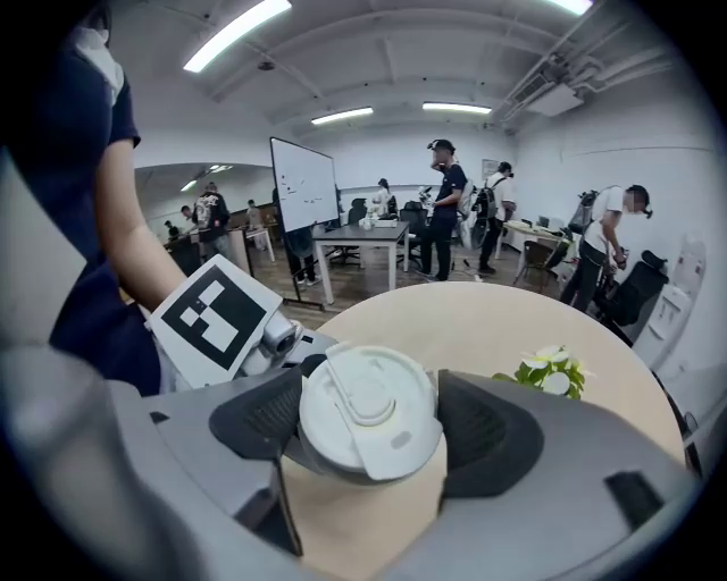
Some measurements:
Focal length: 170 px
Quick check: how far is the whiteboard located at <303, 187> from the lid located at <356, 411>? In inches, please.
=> Close to 76.5 inches.
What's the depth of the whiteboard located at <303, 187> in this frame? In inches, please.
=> I'd estimate 61.3 inches.
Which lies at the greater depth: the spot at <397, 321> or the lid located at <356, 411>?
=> Looks like the spot at <397, 321>.
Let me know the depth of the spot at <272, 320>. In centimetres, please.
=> About 11.8 centimetres.
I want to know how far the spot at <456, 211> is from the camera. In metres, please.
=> Depth: 1.678 metres.
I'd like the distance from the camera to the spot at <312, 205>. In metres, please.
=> Its depth is about 1.754 metres.
